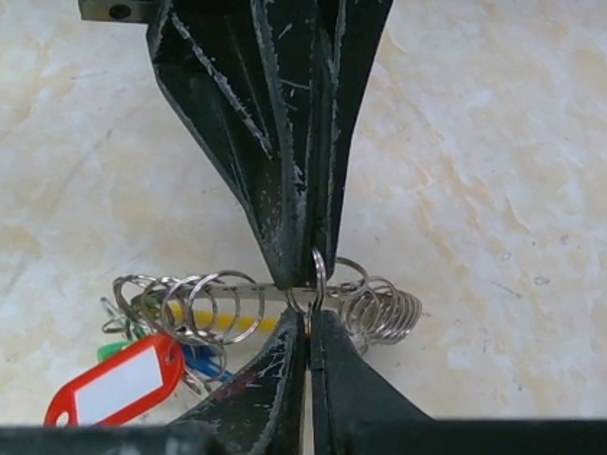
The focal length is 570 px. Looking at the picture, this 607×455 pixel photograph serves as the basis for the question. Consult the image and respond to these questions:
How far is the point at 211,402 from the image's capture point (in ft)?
0.28

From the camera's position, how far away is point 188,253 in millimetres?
288

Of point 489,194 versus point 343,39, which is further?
point 489,194

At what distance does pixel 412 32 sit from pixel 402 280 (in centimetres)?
19.2

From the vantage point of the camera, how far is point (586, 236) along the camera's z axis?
0.35 metres

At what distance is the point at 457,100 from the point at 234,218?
179 mm

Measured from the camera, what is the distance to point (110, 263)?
0.909ft

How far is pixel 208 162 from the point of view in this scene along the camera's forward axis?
0.31 m

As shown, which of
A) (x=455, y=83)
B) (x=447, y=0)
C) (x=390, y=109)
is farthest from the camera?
(x=447, y=0)

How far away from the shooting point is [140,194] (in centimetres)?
29.7

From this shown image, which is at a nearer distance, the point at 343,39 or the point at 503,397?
the point at 343,39

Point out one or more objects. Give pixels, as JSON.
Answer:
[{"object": "keyring", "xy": [227, 306]}]

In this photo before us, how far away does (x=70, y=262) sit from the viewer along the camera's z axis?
27.3 centimetres

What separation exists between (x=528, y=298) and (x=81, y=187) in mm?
251

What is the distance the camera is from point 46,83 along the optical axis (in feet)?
1.04

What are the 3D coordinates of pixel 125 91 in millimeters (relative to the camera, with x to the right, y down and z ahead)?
(-100, -76, 325)

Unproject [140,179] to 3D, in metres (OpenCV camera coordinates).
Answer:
(-0.085, -0.025, 0.301)

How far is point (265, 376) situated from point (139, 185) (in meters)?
0.22
